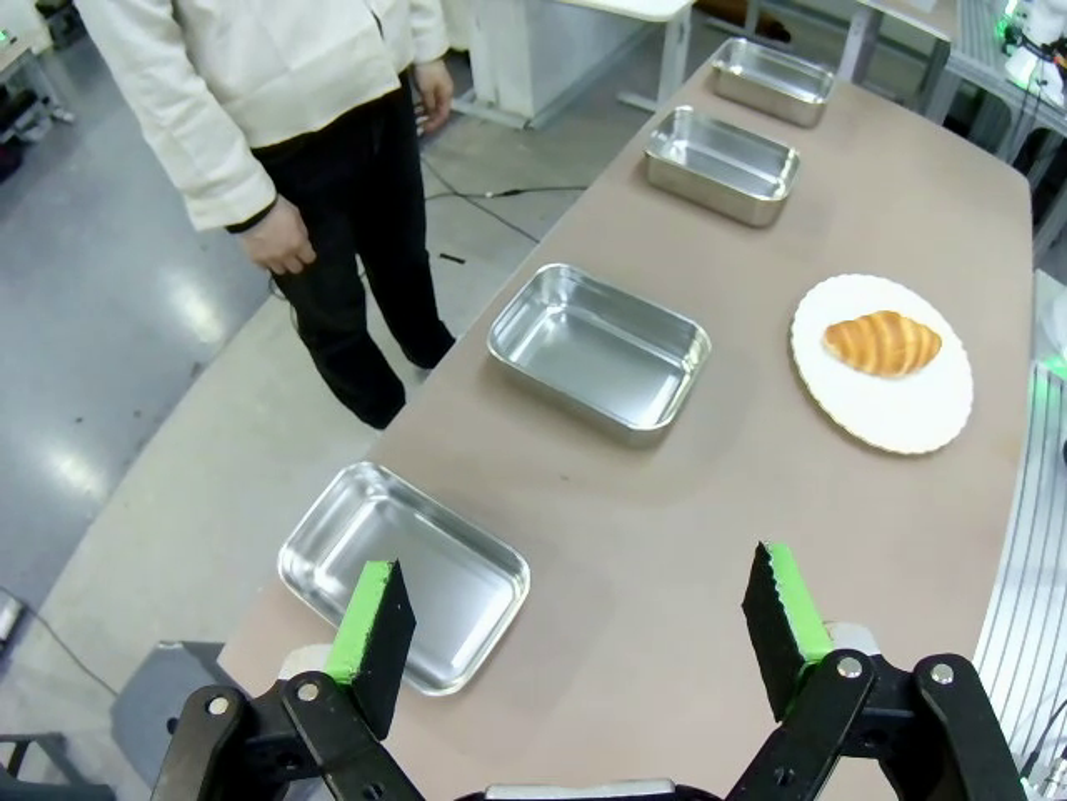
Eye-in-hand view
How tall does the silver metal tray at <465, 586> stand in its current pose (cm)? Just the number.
4.9
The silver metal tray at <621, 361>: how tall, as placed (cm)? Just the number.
5.0
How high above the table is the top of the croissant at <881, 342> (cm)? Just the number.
4.9
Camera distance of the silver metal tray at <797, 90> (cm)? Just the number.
82.2
